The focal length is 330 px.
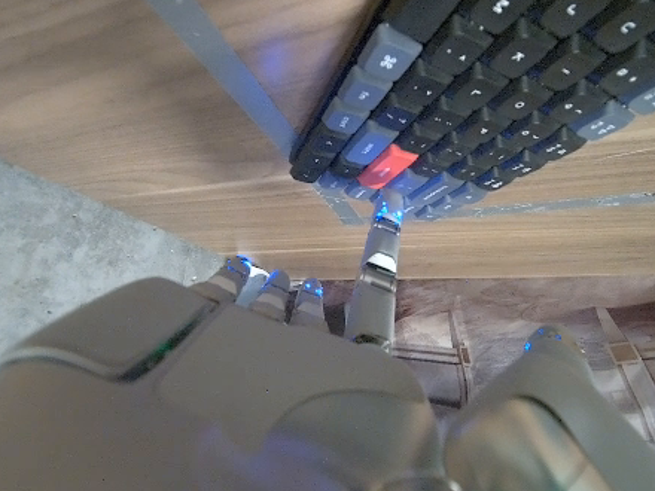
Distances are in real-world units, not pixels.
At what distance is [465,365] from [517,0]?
17.30 inches

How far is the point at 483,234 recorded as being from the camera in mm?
319

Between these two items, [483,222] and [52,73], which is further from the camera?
[483,222]

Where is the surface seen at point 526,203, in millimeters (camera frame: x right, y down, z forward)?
(156, -31, 252)

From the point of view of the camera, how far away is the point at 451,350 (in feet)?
1.53

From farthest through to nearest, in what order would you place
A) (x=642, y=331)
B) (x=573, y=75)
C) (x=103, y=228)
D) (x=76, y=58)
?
1. (x=642, y=331)
2. (x=103, y=228)
3. (x=76, y=58)
4. (x=573, y=75)

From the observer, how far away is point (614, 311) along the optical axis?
40.9 centimetres

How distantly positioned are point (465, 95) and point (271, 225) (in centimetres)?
24.5

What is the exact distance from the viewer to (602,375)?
373mm

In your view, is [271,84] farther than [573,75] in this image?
Yes

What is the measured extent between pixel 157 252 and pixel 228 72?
0.961 feet

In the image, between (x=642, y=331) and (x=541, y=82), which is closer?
(x=541, y=82)

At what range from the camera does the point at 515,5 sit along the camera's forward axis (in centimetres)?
9.6

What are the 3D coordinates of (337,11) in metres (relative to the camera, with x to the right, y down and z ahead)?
(0.004, -0.080, 0.124)

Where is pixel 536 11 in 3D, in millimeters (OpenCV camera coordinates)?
(64, -66, 98)

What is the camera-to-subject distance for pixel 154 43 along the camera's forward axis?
0.15 meters

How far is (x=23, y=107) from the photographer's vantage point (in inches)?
7.78

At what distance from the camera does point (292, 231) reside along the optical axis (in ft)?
1.18

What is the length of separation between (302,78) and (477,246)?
10.75 inches

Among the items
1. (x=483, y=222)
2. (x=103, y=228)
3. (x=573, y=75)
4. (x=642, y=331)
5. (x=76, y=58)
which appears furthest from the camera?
(x=642, y=331)

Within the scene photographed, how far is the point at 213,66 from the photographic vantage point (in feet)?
0.51

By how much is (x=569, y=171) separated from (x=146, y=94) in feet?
0.83

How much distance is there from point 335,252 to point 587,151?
0.902 feet
